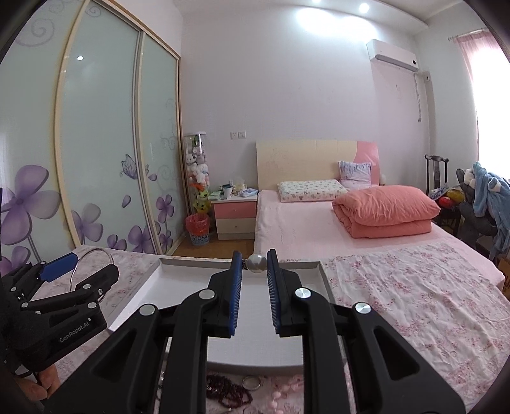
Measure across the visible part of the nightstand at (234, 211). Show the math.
Actual size: about 46.8 cm
Opposite edges: (234, 195), (235, 239)
Size in pixels = sqrt((235 - 234)^2 + (239 - 195)^2) = 44 px
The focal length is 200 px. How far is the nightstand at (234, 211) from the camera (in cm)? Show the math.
Depth = focal length * actual size / size in pixels = 200 * 46.8 / 44 = 212.7 cm
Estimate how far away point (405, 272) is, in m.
0.303
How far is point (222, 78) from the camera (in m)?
1.938
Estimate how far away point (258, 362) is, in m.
0.186
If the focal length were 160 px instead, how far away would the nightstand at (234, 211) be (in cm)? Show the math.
Depth = focal length * actual size / size in pixels = 160 * 46.8 / 44 = 170.2 cm
